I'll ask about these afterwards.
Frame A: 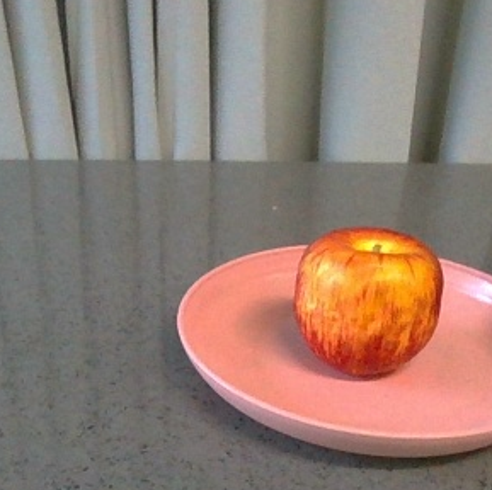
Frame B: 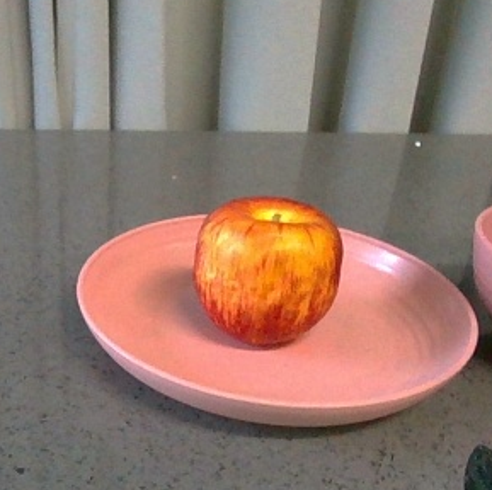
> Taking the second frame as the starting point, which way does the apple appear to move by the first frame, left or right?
right
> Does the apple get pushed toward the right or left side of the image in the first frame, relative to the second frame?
right
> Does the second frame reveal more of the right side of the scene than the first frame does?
yes
